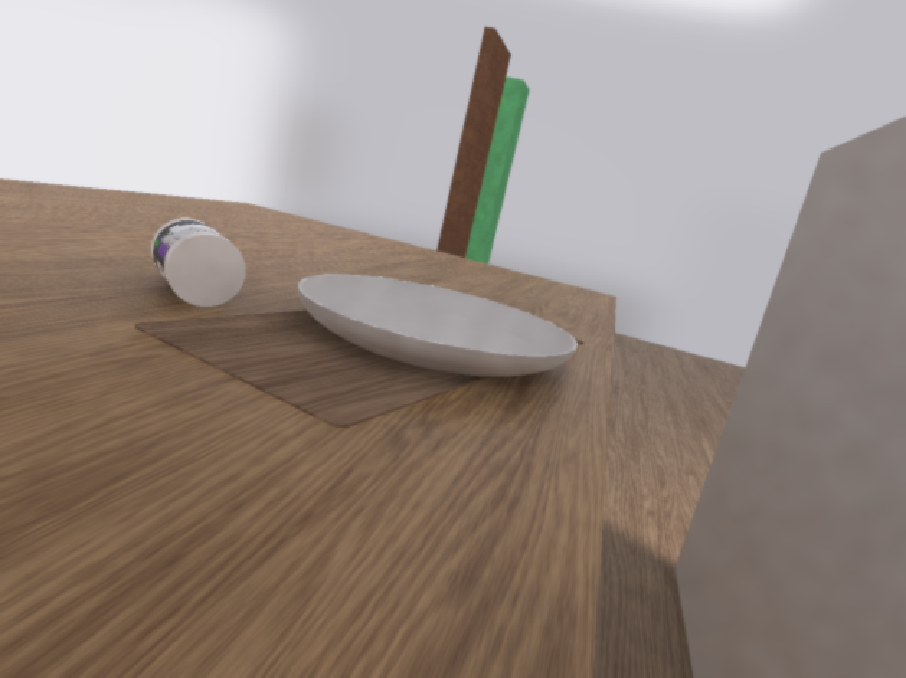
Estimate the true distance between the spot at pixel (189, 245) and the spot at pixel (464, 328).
276 millimeters
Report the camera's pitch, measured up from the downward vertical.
77°
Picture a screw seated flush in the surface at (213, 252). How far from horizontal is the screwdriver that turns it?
0°
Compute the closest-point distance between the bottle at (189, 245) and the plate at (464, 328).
46 millimeters
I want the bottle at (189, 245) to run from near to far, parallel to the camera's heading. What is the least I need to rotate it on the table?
37°
